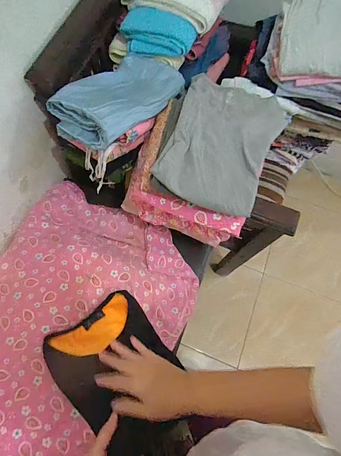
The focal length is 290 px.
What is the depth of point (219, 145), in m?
0.584
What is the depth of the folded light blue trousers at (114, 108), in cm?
64.4
